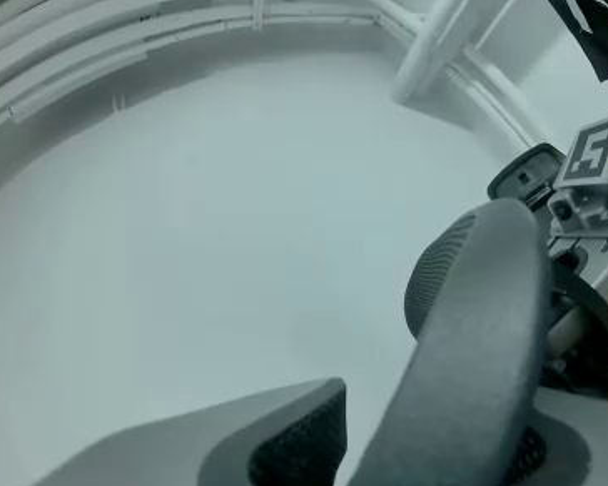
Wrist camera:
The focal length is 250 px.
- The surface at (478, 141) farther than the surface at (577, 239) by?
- By about 1.390 meters.
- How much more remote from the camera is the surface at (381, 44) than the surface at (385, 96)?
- The surface at (381, 44) sits 0.262 meters further back.
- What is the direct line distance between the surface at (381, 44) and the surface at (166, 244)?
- It's about 2.222 meters.
